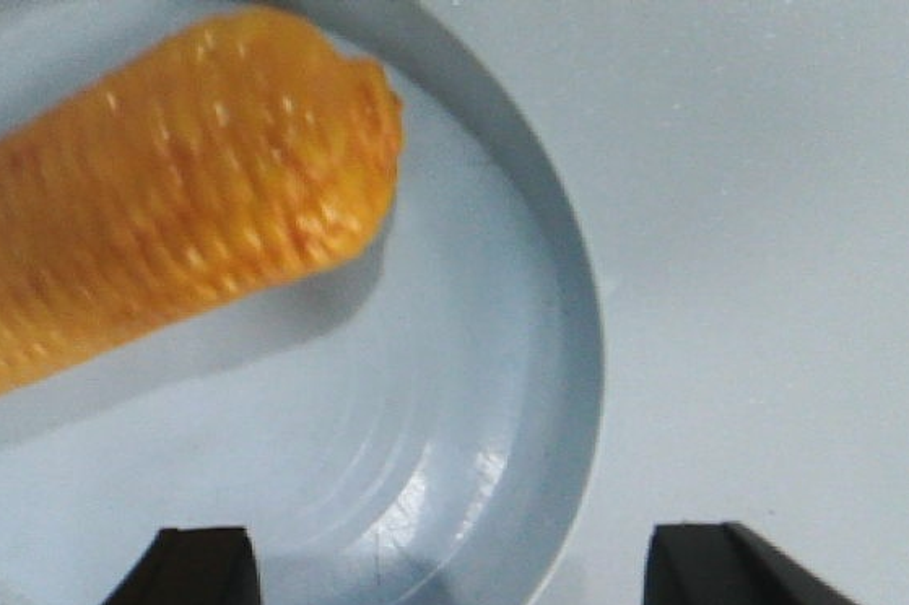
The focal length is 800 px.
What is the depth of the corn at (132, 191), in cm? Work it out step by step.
Real span ~ 4.3 cm
Edges: (91, 85), (180, 317)
Span in the image = sqrt((180 - 91)**2 + (317 - 85)**2) = 248 px
Depth = focal length * real span / span in the image = 800 * 4.3 / 248 = 13.9 cm
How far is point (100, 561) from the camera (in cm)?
19.9
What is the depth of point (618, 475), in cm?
19.0
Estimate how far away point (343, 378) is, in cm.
18.5
